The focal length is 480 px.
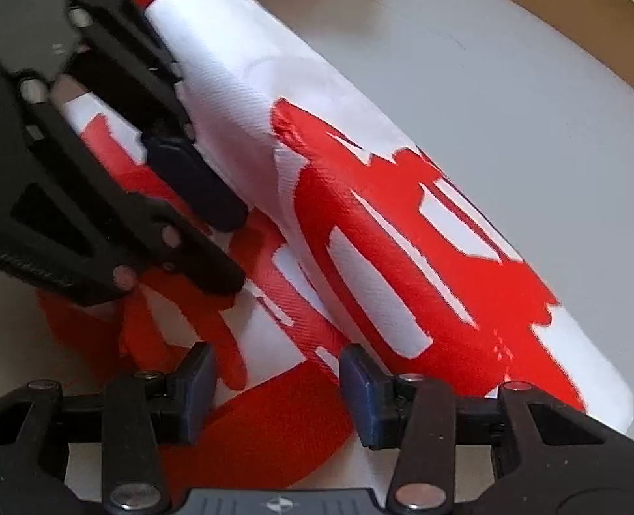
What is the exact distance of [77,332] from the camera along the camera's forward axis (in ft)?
0.501

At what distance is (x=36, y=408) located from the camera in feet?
0.239

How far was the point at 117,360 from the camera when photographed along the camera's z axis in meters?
0.149

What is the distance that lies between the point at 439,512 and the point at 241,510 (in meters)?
0.026

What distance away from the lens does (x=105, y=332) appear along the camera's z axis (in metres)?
0.152

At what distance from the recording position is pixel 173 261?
141 millimetres

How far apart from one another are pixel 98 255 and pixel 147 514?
0.068m

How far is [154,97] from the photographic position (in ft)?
0.457

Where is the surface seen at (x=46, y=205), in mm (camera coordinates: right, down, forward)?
(-57, -11, 92)

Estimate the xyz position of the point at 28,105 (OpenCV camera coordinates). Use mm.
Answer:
(-62, -33, 88)

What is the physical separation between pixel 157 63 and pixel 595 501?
16.1 centimetres

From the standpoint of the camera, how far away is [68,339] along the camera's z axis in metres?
0.153

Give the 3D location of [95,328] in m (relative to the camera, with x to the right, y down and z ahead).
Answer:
(-0.075, 0.025, 0.152)

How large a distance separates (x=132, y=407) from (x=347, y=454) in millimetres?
95

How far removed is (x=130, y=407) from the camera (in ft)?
0.258

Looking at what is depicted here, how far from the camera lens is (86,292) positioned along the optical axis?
107 millimetres
